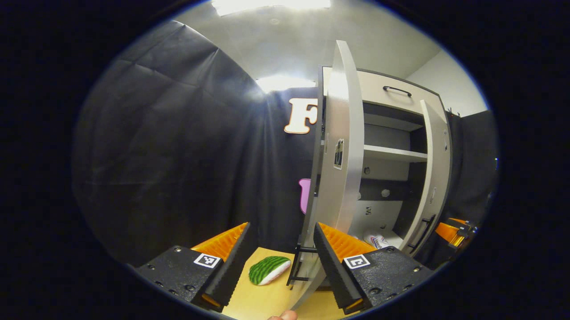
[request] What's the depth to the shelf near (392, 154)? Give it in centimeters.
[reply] That's 34.2 cm.
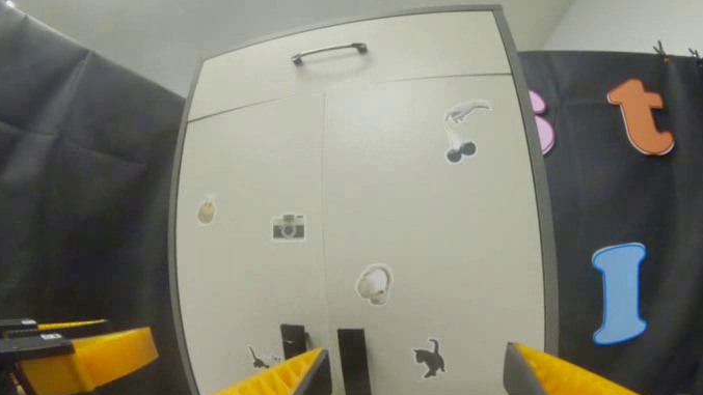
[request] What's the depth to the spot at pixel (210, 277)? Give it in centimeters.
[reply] That's 40.5 cm.
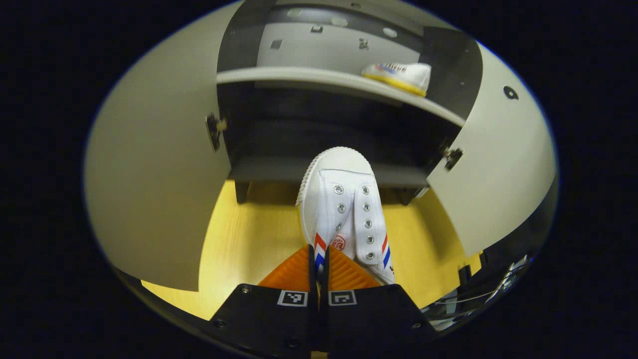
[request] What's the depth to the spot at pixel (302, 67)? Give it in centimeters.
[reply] That's 32.3 cm.
